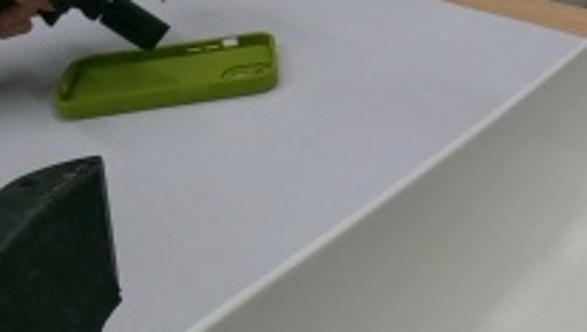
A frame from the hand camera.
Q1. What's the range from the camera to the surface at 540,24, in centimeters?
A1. The camera is separated from the surface at 540,24 by 48.7 cm.

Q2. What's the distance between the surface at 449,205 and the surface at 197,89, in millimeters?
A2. The distance from the surface at 449,205 to the surface at 197,89 is 260 mm.

